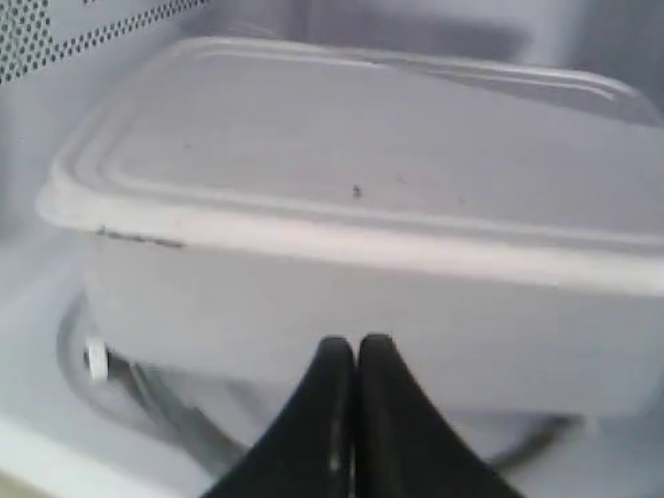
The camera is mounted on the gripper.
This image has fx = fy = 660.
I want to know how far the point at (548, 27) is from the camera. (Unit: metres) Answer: Its depth is about 0.369 m.
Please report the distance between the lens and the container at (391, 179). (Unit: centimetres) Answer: Approximately 18.7 cm.
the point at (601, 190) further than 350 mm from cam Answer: No
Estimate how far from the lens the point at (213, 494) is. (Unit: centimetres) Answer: Roughly 7.2 cm.
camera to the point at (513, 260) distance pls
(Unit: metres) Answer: It's roughly 0.166 m from the lens.
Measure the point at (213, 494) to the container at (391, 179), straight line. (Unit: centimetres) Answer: Roughly 12.7 cm.
